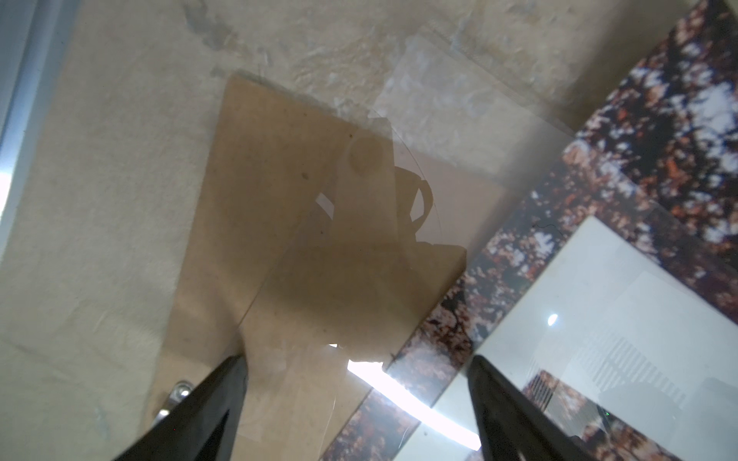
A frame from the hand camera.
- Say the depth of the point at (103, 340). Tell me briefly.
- Approximately 4 inches.
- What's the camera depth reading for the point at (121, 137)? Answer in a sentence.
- I'd say 3 inches.
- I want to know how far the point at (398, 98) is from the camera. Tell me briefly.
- Somewhere near 3 inches.
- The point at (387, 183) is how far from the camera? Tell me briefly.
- Estimated at 3 inches.
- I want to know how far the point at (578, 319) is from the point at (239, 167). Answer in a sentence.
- I'd say 5 inches.
